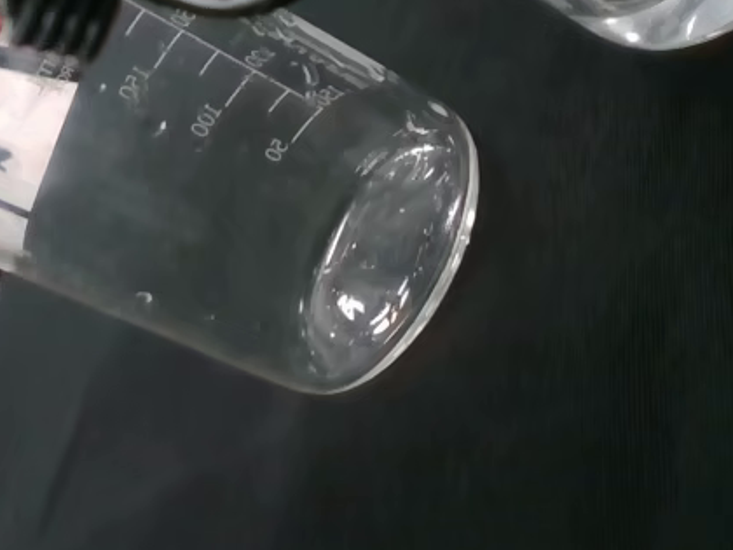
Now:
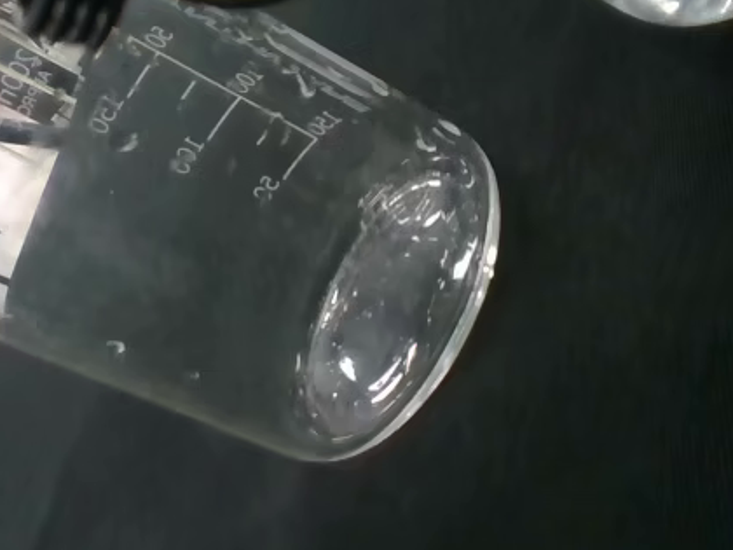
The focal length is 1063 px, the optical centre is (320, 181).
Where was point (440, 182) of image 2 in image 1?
[429, 153]
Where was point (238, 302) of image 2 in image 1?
[248, 254]
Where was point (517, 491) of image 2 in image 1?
[477, 427]
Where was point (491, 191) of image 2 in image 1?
[471, 166]
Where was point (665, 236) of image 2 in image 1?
[610, 219]
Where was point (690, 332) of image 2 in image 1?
[621, 303]
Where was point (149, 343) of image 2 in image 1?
[168, 288]
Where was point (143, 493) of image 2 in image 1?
[162, 411]
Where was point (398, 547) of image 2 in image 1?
[379, 469]
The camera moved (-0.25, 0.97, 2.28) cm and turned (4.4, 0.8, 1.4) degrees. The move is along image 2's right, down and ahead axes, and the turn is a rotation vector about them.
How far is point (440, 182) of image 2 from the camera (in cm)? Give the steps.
Match in image 1: (429, 153)
Lens distortion: small
With the camera's turn undone = (429, 153) rotated by (-4.4, -0.8, -1.4) degrees = (414, 232)
Disparity in y = 232 - 182 = 50 px
Pixels from centre = 232 - 181 = 51 px
Depth = (focal length * move down - pixels from centre * move ahead) / disparity = (1063 * 0.97 - 51 * 2.28) / 50 = (1031.11 - 116.28) / 50 = 914.83 / 50 = 18.3 cm
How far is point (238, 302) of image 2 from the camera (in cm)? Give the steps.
Match in image 1: (248, 254)
Lens distortion: small
With the camera's turn undone = (248, 254) rotated by (-4.4, -0.8, -1.4) degrees = (235, 339)
Disparity in y = 339 - 302 = 37 px
Pixels from centre = 339 - 181 = 158 px
Depth = (focal length * move down - pixels from centre * move ahead) / disparity = (1063 * 0.97 - 158 * 2.28) / 37 = (1031.11 - 360.24) / 37 = 670.87 / 37 = 18.1 cm
